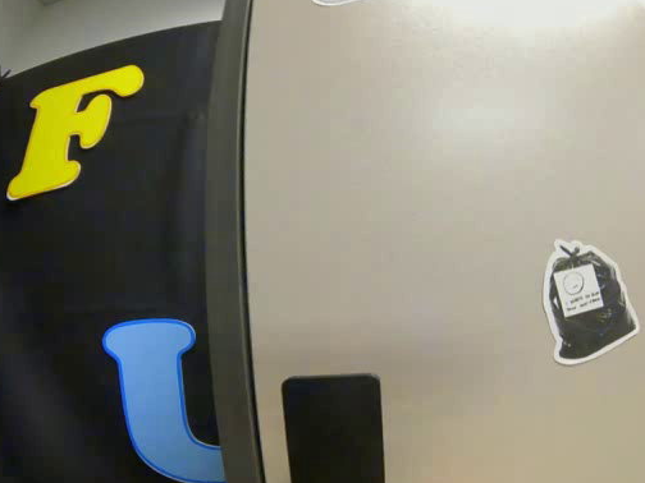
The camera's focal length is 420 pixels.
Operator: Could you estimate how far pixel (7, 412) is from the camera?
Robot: 0.532 m
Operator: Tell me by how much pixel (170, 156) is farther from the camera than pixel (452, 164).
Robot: 0.541 m
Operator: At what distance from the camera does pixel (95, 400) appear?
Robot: 0.567 m
